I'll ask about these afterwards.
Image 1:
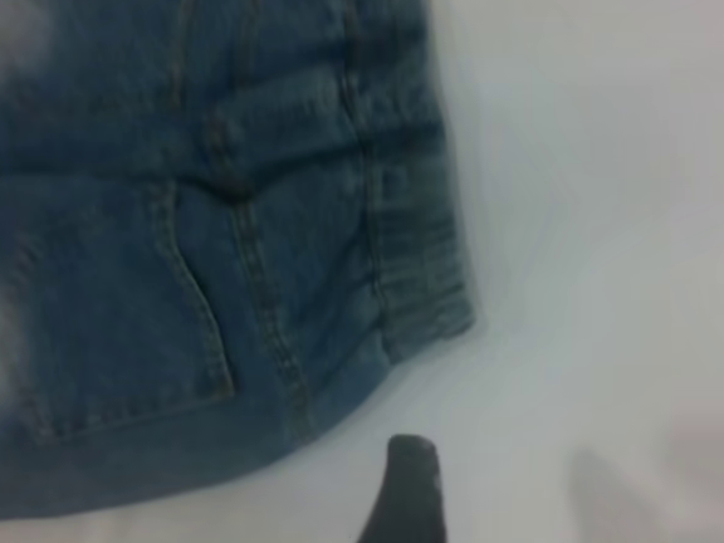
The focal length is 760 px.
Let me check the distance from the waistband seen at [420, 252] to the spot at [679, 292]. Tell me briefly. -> About 113 mm, straight-line.
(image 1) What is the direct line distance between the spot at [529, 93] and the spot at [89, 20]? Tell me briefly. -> It's about 247 mm.
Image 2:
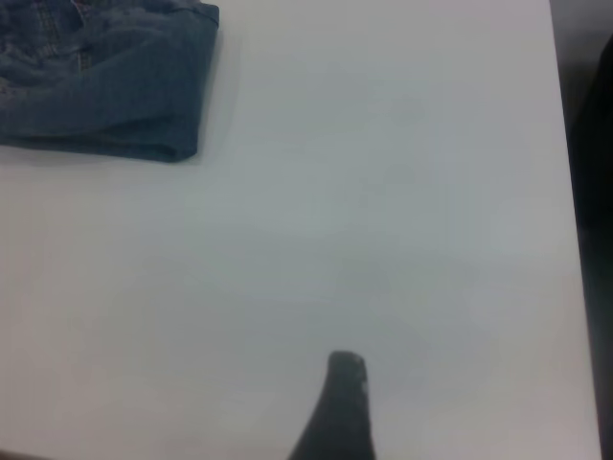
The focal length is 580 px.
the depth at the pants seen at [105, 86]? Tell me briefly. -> The depth is 514 mm.
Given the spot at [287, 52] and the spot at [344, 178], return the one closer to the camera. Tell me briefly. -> Looks like the spot at [344, 178].
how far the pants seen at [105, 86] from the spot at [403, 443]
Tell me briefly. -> approx 381 mm
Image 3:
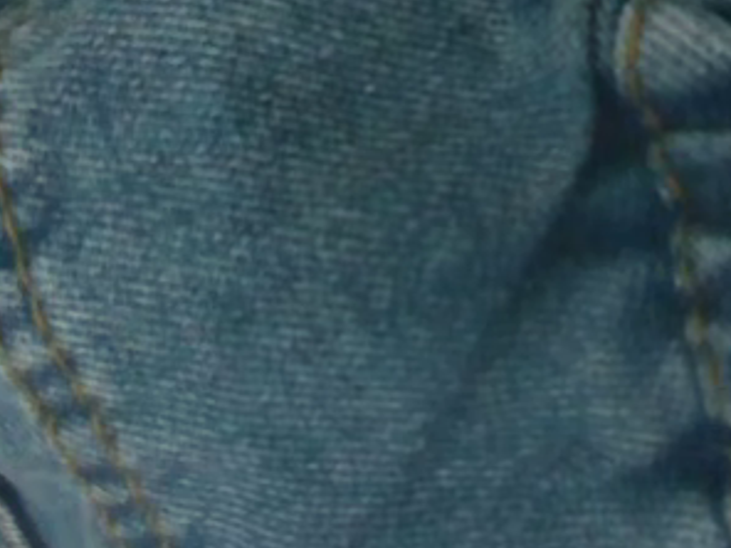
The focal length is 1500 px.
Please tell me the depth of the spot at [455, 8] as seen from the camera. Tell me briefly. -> It's roughly 122 mm from the lens.
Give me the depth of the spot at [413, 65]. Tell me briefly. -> 123 mm, roughly.
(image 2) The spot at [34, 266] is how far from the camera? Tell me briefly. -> The camera is 464 mm from the spot at [34, 266].
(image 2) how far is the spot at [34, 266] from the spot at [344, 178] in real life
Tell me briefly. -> About 264 mm apart.
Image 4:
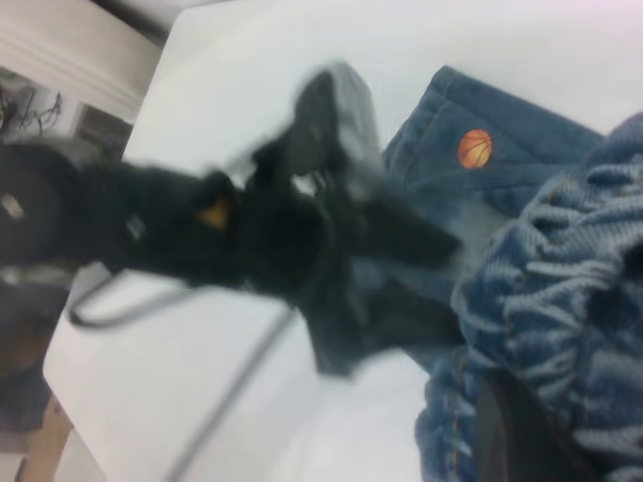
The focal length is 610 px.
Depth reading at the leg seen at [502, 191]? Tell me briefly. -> The depth is 406 mm.
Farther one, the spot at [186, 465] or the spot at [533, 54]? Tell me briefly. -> The spot at [186, 465] is farther.
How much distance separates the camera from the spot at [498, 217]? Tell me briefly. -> Maybe 399 mm.
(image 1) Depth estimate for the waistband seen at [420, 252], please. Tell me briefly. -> Around 342 mm.
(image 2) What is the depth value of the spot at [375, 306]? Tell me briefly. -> Close to 452 mm.
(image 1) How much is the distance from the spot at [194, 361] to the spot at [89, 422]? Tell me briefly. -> Somewhere around 61 mm.
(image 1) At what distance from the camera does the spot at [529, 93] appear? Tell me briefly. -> That's 376 mm.
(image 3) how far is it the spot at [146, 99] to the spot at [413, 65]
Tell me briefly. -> approx 23 mm
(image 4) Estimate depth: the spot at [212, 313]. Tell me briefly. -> The depth is 660 mm.
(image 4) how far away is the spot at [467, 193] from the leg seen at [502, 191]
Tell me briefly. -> Estimated: 28 mm.
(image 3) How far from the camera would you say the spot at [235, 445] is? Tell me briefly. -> That's 131 mm.
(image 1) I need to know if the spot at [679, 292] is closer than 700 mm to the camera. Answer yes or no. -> Yes.
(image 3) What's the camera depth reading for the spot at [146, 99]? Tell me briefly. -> Looks like 127 mm.
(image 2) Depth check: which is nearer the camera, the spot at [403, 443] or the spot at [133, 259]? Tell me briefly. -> It's the spot at [403, 443].
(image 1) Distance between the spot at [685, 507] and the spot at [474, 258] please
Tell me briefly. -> 138 mm
